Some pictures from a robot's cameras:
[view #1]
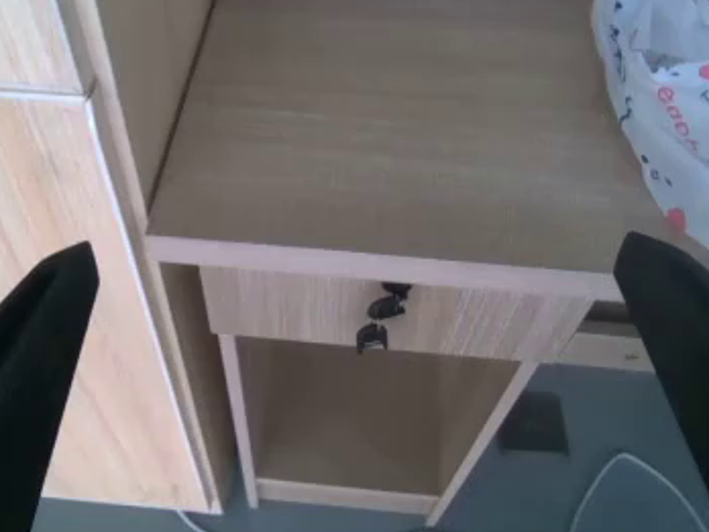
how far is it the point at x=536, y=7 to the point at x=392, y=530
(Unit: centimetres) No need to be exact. 76 cm
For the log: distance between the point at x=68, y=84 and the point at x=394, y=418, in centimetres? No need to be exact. 76 cm
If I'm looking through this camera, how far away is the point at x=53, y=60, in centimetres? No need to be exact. 34 cm
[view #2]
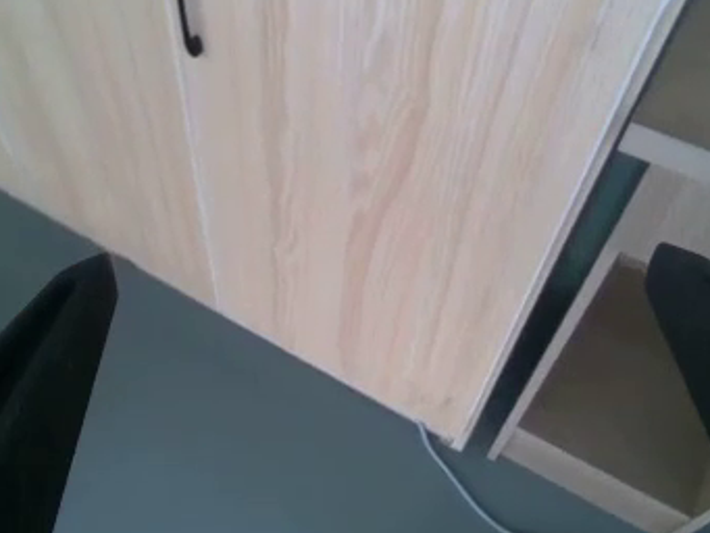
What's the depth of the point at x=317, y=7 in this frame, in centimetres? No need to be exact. 61 cm
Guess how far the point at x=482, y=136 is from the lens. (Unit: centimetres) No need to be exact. 62 cm
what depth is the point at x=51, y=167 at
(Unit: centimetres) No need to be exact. 108 cm
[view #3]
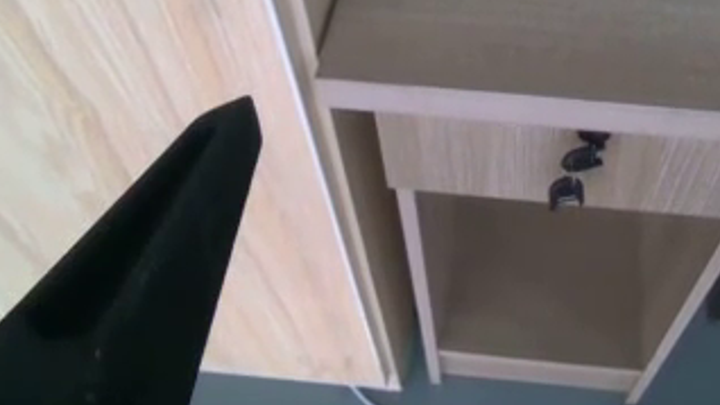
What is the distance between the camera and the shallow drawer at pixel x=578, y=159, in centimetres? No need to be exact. 48 cm
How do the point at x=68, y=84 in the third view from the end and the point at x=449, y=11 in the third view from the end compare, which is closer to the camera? the point at x=68, y=84 in the third view from the end
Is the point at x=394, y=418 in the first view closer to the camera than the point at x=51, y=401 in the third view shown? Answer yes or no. no
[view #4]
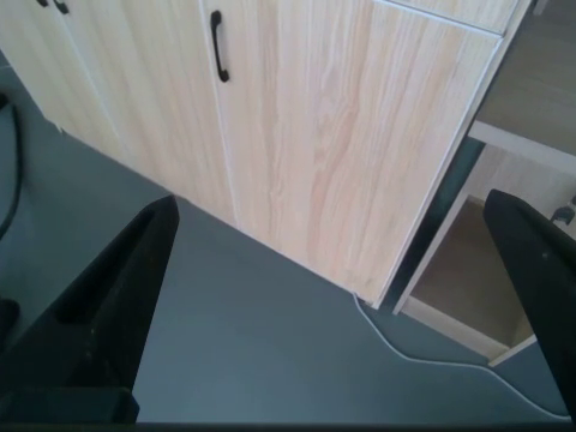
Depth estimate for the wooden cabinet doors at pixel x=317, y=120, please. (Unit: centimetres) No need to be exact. 68 cm
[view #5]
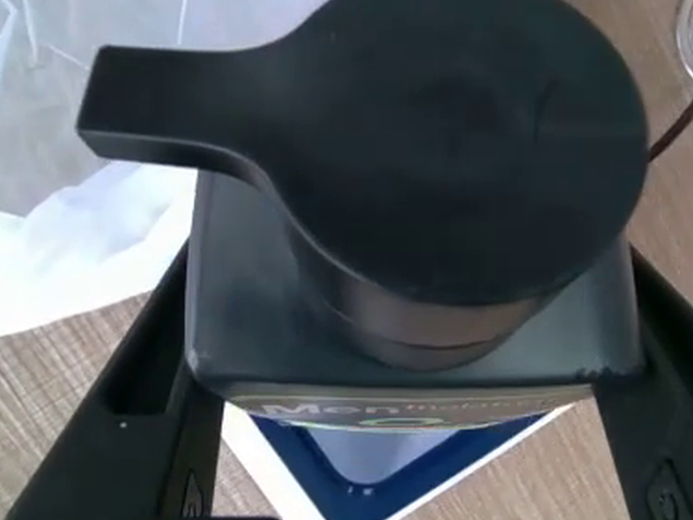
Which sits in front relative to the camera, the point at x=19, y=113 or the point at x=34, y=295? the point at x=34, y=295
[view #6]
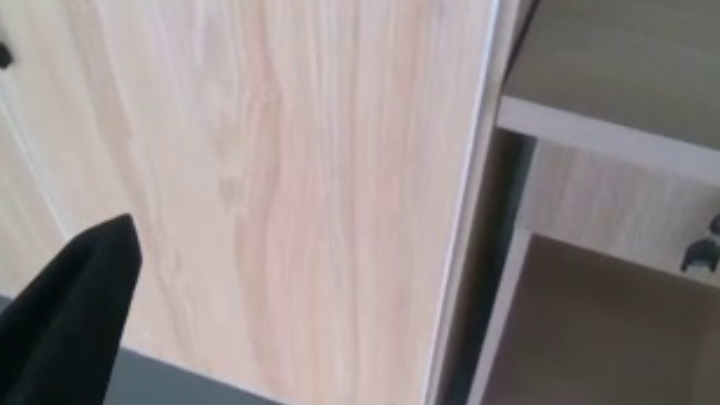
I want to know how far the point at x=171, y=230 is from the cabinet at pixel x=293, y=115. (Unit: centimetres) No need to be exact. 26 cm
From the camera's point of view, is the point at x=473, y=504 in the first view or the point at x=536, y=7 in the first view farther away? the point at x=473, y=504 in the first view
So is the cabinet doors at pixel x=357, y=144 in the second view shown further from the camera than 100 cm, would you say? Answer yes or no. no
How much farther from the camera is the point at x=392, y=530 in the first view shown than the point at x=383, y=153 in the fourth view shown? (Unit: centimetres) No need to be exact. 38 cm
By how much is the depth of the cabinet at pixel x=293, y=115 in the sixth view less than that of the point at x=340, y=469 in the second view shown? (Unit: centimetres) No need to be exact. 48 cm
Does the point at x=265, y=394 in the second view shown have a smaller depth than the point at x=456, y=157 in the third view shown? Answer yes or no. no
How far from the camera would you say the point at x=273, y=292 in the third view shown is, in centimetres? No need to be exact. 78 cm
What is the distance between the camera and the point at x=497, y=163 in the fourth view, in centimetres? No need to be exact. 57 cm
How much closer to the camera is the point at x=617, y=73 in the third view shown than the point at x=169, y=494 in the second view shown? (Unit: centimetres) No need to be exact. 59 cm
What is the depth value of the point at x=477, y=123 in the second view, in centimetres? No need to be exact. 62 cm
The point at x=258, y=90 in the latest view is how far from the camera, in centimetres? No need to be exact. 60 cm
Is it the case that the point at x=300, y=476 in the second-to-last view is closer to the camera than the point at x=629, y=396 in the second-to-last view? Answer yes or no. no
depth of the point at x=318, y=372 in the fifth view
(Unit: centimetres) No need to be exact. 8 cm
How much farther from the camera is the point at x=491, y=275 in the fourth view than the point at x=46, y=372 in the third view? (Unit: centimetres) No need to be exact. 95 cm
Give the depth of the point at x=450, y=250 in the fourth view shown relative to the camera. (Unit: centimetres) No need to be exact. 107 cm
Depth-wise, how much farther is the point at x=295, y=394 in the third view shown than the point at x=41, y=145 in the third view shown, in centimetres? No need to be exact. 49 cm
